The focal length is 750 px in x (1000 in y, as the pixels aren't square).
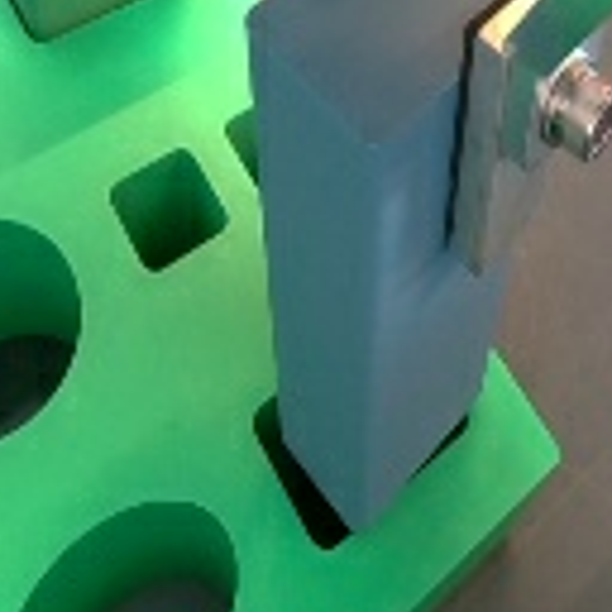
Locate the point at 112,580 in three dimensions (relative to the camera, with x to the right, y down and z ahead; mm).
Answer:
(-53, 57, 212)

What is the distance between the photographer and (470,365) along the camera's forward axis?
0.184m

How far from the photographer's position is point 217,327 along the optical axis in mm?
211

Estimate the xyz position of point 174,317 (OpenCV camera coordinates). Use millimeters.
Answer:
(-36, 2, 211)

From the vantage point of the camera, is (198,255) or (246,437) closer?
(246,437)

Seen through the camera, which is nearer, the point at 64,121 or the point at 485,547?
the point at 485,547

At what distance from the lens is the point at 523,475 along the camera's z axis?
0.201 metres

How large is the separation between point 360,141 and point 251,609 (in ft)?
0.337

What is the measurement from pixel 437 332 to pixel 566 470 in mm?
123

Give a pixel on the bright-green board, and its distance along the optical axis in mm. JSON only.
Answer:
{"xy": [193, 380], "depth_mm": 203}

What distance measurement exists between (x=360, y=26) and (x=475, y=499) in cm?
11.1

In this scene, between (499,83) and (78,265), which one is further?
(78,265)

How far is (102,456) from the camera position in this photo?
7.61 inches

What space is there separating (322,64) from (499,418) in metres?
0.115

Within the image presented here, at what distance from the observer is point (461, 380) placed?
0.601 feet

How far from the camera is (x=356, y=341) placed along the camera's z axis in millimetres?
143

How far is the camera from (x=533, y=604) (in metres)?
0.236

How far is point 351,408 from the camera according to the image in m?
0.159
